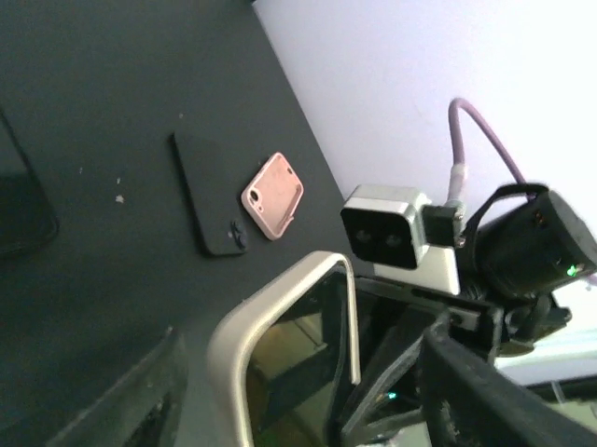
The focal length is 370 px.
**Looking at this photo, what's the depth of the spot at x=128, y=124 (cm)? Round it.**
35 centimetres from the camera.

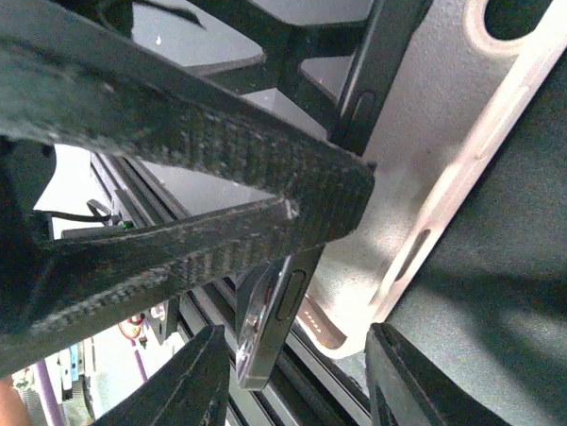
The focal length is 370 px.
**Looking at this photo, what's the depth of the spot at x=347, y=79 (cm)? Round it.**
6 centimetres from the camera.

